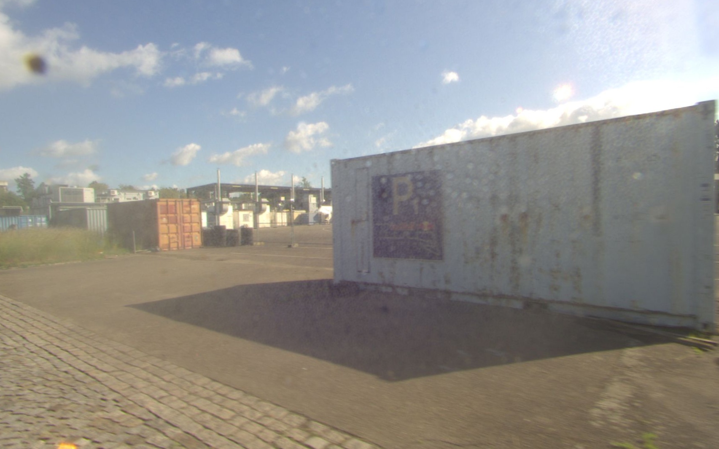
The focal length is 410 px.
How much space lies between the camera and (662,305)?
5.18m

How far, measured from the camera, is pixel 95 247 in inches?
721

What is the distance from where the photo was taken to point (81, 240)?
18085 mm

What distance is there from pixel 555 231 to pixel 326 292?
421 centimetres

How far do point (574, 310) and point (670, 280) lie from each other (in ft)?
3.80

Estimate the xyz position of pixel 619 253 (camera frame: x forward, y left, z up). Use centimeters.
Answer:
(545, -337, -36)

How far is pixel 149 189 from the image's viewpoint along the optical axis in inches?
2281

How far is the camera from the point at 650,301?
17.2 feet

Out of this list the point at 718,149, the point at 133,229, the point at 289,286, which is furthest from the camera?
the point at 133,229

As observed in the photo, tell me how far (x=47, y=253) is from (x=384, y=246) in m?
15.7

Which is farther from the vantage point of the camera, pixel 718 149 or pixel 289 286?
pixel 289 286

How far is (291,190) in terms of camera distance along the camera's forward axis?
75.7 meters

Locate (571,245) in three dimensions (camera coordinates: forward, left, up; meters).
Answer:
(5.83, -2.95, -0.28)

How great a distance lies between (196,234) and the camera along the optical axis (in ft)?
72.3

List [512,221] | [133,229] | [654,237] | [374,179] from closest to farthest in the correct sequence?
[654,237] < [512,221] < [374,179] < [133,229]

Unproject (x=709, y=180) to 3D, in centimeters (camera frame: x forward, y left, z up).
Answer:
(488, -403, 48)

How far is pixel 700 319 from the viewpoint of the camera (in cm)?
495

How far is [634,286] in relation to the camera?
5353 millimetres

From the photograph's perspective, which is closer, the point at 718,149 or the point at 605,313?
the point at 718,149

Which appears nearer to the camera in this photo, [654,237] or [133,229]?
[654,237]

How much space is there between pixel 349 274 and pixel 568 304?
13.2ft

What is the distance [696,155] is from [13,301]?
11625 millimetres

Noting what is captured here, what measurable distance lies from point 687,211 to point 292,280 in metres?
7.32
